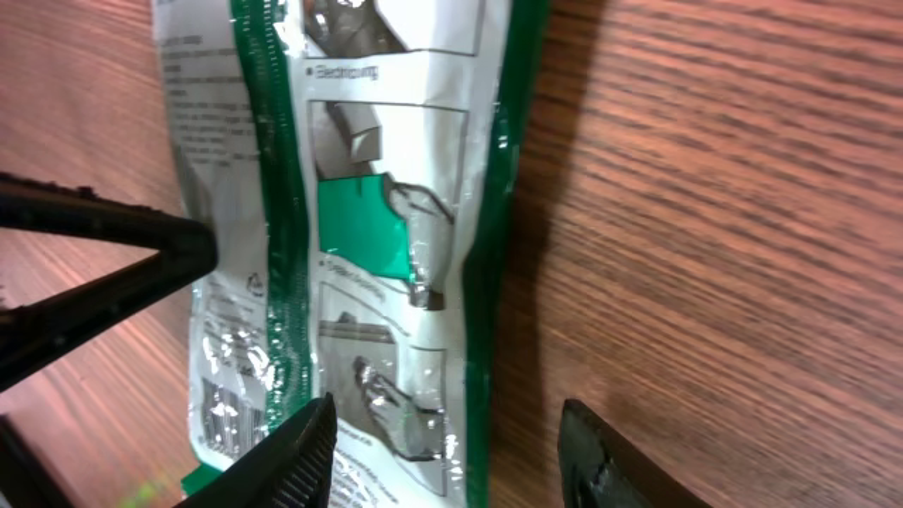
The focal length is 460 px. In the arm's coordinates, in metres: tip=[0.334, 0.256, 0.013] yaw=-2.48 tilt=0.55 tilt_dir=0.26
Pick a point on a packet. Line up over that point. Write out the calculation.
Packet: at (371, 91)
Spot straight below the gripper: (465, 402)
Offset right in the image ~ -0.019 m
Offset up in the image ~ 0.067 m
Image right, in the arm's axes = (cos(yaw), sin(yaw)) = (cos(-2.48), sin(-2.48)) = (-0.789, -0.614)
Image up, in the arm's axes = (-sin(yaw), cos(yaw)) = (0.614, -0.789)
Move = offset right * image right + offset up * image up = -0.019 * (-0.789, -0.614) + 0.067 * (0.614, -0.789) = (0.056, -0.041) m
Target = tip + move = (0.334, 0.256) + (0.056, -0.041) = (0.390, 0.215) m
Length of the move = sqrt(0.056**2 + (-0.041)**2) = 0.069 m
Lined up before moving (within 0.02 m)? 0.069 >= 0.02, so no
